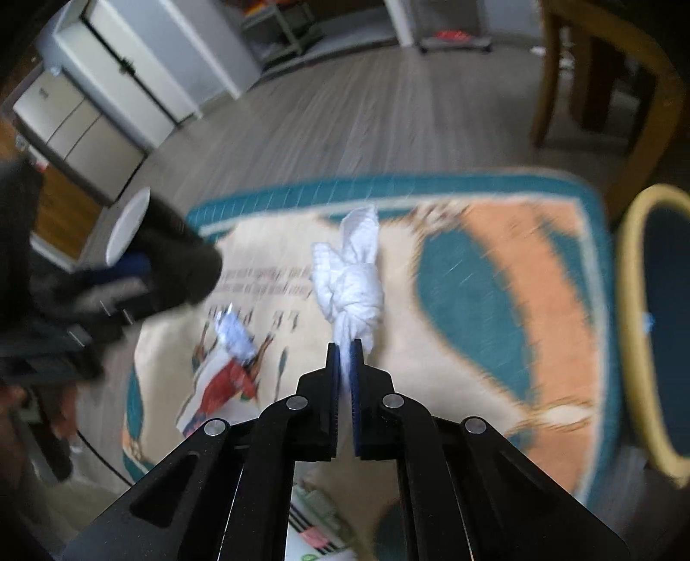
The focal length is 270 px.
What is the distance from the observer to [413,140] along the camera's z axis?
1.899 feet

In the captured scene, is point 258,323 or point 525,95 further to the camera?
point 525,95

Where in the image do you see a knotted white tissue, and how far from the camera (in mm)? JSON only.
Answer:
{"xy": [352, 281], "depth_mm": 136}

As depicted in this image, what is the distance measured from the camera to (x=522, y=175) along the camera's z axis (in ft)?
0.611

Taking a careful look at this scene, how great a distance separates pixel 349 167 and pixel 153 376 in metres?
0.591

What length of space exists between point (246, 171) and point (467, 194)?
0.790 metres

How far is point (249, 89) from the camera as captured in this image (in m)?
1.344

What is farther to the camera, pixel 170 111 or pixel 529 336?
pixel 170 111

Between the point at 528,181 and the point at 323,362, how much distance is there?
0.229 metres

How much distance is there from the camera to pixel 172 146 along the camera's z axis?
4.829 feet

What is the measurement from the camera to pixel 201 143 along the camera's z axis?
3.826 feet

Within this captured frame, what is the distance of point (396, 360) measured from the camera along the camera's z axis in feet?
0.560

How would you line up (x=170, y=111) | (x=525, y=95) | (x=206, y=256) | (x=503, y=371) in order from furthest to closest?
1. (x=170, y=111)
2. (x=525, y=95)
3. (x=206, y=256)
4. (x=503, y=371)

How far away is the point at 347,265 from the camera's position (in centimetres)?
14.5

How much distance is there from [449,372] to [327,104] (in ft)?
3.237

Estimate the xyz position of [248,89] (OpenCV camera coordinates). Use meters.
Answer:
(-0.660, -1.321, 1.350)

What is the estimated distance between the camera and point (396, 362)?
0.170m

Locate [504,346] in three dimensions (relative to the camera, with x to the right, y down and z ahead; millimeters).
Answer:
(102, 39, 146)
